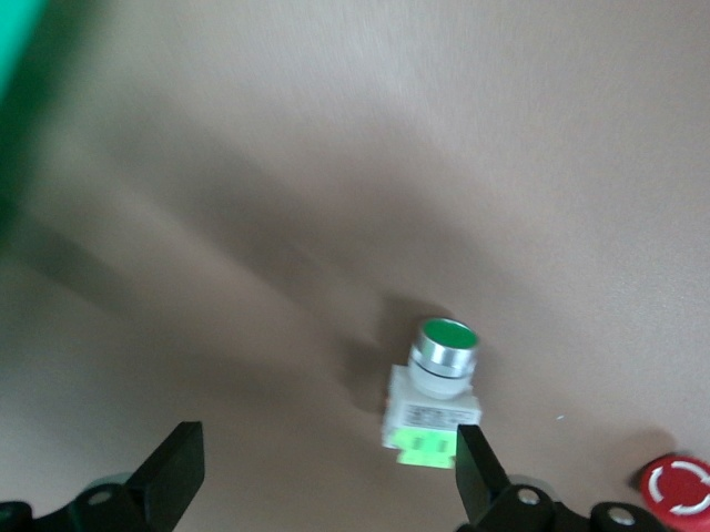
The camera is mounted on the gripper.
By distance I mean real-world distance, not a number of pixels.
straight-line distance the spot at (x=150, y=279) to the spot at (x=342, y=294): 9 centimeters
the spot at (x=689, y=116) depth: 18 centimeters
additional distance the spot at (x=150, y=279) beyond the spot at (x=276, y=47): 4 centimeters
